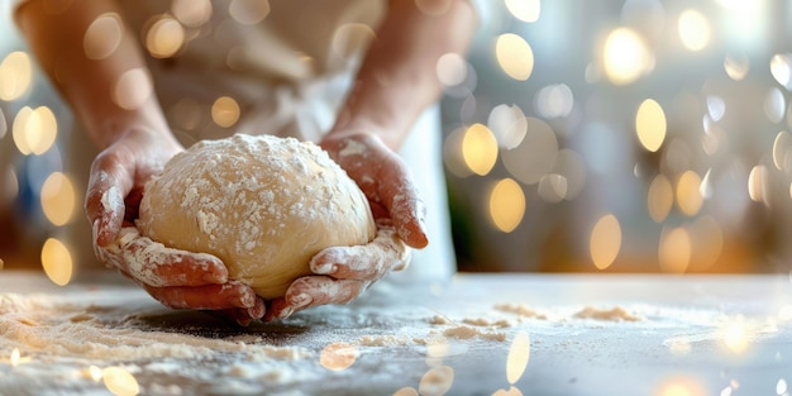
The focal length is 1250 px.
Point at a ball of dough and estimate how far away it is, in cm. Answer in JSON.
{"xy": [256, 208], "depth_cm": 85.7}
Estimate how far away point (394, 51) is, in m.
1.205
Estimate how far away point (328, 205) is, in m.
0.876
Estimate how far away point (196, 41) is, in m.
1.235
